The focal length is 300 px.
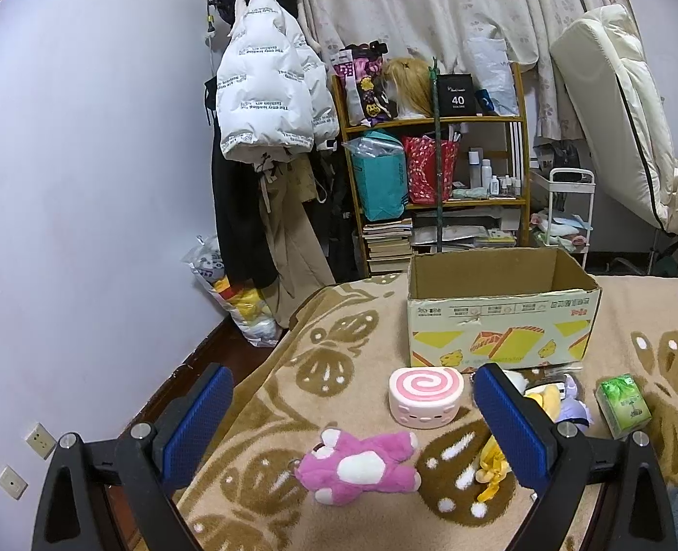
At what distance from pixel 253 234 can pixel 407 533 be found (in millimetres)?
974

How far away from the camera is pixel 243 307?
3.726 ft

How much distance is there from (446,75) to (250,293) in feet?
3.592

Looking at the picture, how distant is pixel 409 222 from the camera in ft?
3.715

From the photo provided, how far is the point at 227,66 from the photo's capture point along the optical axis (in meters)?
0.681

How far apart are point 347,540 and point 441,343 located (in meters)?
0.242

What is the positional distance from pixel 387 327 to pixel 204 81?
1339 mm

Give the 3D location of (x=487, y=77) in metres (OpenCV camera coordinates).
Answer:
(0.532, -0.732, 0.832)

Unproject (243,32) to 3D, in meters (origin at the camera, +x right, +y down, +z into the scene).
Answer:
(-0.311, -0.764, 0.686)

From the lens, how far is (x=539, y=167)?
991 mm

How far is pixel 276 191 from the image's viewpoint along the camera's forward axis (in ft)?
3.383

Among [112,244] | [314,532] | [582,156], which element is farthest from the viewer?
[582,156]

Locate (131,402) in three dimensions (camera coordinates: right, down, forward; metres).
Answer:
(-0.739, 0.438, 0.806)

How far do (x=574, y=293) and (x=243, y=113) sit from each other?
80.3cm

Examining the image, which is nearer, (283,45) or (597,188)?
(283,45)

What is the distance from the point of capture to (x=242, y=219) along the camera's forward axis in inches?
38.70

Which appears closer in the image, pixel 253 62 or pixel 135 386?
pixel 253 62

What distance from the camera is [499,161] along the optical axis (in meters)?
1.127

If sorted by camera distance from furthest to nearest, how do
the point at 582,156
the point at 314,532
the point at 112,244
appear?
the point at 582,156 → the point at 112,244 → the point at 314,532

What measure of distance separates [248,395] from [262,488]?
8.23 inches

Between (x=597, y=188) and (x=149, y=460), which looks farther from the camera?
(x=597, y=188)

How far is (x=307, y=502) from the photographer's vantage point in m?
0.242

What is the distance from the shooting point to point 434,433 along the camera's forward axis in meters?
0.286
